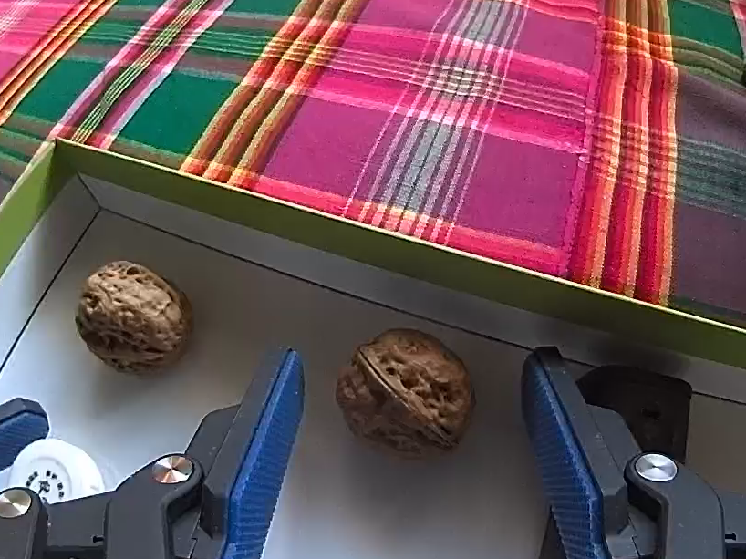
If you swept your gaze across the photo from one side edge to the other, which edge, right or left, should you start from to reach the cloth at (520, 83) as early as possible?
right
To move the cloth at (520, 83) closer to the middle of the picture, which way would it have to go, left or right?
left
